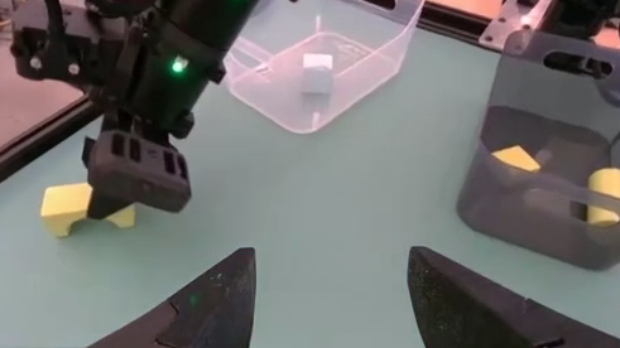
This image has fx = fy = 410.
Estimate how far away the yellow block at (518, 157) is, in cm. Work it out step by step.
Actual size ~ 3.5 cm
Edges: (503, 150), (540, 168)
Size in pixels = sqrt((540 - 503)**2 + (168 - 150)**2) = 41 px
Depth = focal length * actual size / size in pixels = 410 * 3.5 / 41 = 35.0 cm
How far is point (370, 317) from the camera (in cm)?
28.4
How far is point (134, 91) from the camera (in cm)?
24.5
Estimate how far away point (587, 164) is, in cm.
37.3
